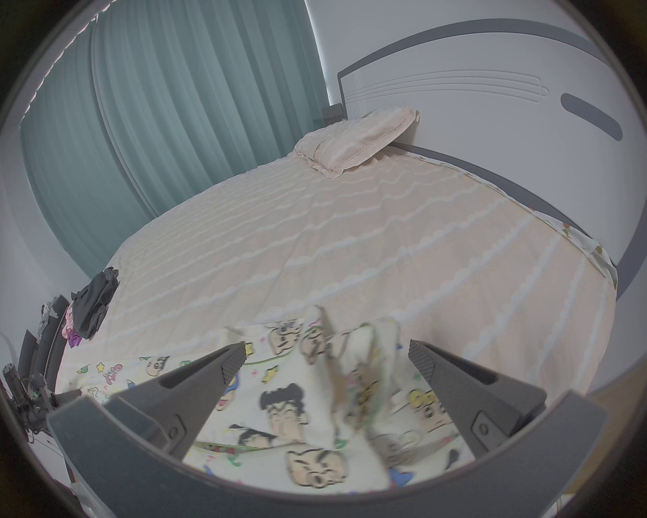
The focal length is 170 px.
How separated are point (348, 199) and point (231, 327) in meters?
0.349

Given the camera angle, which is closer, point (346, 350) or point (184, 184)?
point (346, 350)

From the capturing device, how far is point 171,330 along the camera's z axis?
0.774ft

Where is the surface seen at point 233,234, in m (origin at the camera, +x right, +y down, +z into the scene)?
(-0.227, -0.062, 0.409)

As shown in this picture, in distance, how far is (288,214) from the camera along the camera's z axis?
40.7 centimetres

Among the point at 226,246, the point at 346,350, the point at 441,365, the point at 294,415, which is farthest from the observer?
the point at 226,246

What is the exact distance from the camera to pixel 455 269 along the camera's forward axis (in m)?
0.201

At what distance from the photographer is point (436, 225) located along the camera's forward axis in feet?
0.877

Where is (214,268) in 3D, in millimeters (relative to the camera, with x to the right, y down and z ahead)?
(-227, 19, 329)

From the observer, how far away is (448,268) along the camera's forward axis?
20.6cm

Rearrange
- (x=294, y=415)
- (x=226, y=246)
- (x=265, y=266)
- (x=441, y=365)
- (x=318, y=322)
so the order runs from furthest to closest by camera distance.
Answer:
(x=226, y=246) → (x=265, y=266) → (x=318, y=322) → (x=294, y=415) → (x=441, y=365)

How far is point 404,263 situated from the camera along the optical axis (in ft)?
0.758

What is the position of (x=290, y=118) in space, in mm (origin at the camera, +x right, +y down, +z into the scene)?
(-259, -1143, 1162)

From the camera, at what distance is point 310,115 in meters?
1.202

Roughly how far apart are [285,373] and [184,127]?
1633 mm

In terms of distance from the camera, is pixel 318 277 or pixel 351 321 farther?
pixel 318 277

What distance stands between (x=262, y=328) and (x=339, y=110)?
1374mm

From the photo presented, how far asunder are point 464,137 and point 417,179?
0.797 ft

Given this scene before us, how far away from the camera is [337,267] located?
257 mm

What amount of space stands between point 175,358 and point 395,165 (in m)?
0.705

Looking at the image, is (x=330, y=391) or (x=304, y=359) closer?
(x=330, y=391)

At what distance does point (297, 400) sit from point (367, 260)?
19.7 cm

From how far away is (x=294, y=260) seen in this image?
0.289 metres
